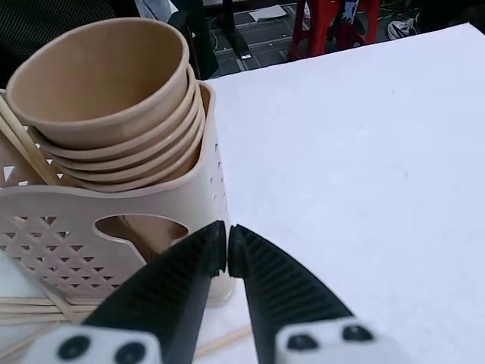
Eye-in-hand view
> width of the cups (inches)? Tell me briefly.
roughly 2.7 inches
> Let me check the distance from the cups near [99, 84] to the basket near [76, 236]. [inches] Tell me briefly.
3.3 inches
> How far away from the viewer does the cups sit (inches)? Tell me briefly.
Somewhere near 6.8 inches.
